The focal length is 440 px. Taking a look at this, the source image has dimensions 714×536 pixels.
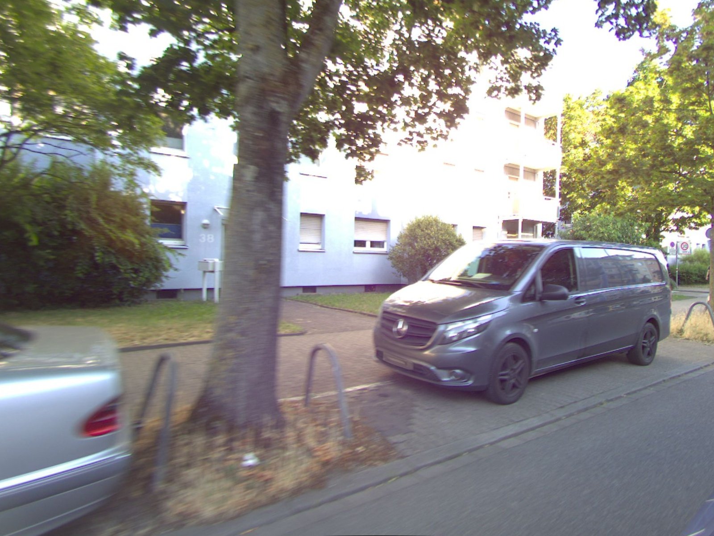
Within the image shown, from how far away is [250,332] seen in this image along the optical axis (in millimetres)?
8188

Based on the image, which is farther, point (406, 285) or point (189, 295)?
point (189, 295)

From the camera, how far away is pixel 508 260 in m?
6.69

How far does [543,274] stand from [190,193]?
12.1m

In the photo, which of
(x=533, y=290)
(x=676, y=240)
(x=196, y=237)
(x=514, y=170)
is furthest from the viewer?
(x=676, y=240)

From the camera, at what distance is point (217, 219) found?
14.9 m

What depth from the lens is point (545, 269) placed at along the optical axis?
6.21 meters

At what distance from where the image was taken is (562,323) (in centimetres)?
527

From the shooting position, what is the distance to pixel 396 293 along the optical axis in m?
5.76

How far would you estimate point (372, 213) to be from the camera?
60.0 feet

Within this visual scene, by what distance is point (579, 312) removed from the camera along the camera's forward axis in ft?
17.8

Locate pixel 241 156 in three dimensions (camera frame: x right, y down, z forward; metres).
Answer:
(-0.91, -0.85, 3.54)

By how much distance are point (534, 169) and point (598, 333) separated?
65.4ft

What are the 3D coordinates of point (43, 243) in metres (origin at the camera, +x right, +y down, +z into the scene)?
(-6.84, -0.51, 10.06)

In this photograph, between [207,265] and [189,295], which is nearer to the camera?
[207,265]

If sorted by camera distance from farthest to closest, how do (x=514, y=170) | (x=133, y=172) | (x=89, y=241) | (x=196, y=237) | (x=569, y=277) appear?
(x=514, y=170) > (x=196, y=237) > (x=89, y=241) > (x=133, y=172) > (x=569, y=277)

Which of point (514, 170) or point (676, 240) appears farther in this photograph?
point (676, 240)

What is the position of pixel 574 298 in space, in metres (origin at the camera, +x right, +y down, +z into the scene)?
(2.70, 0.36, 5.36)

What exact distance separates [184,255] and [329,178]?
19.7 ft

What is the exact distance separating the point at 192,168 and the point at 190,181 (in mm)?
442

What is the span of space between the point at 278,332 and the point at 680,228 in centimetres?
3403

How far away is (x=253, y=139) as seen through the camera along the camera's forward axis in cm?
355

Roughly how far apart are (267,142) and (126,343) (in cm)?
501
